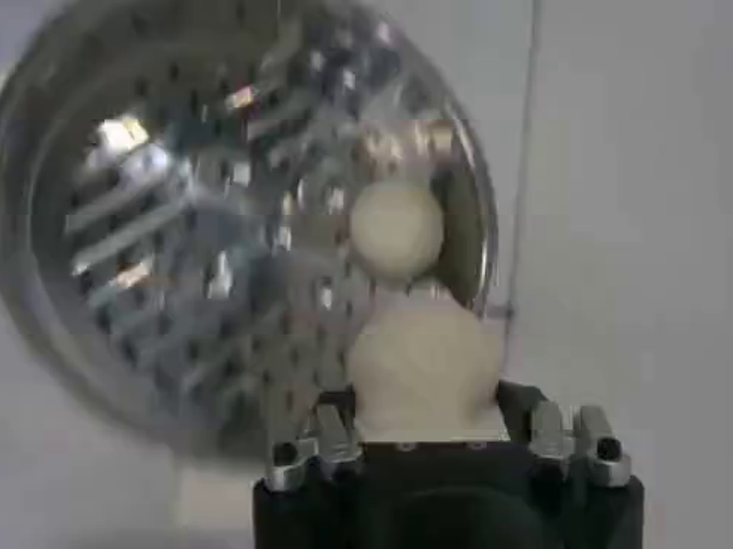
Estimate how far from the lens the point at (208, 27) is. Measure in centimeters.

34.0 centimetres.

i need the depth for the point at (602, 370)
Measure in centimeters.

64.1 centimetres.

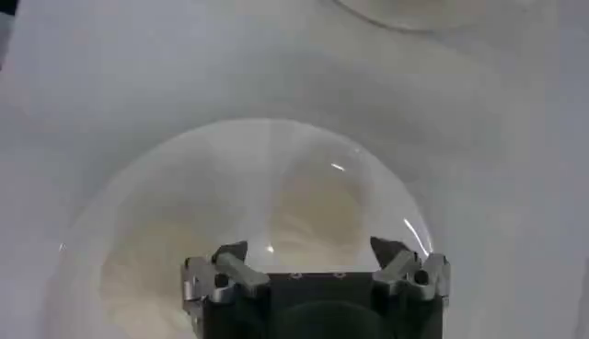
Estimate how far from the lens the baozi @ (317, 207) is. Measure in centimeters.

25.8 centimetres.

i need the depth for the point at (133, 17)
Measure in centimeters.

23.4 centimetres.

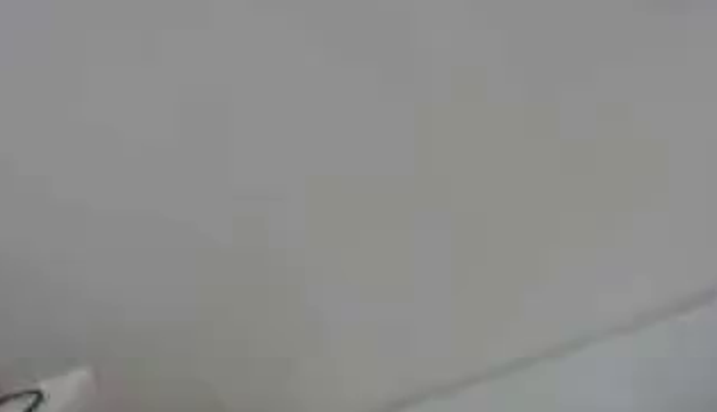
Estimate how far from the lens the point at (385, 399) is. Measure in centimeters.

79.5 centimetres.

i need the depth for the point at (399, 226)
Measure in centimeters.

73.9 centimetres.

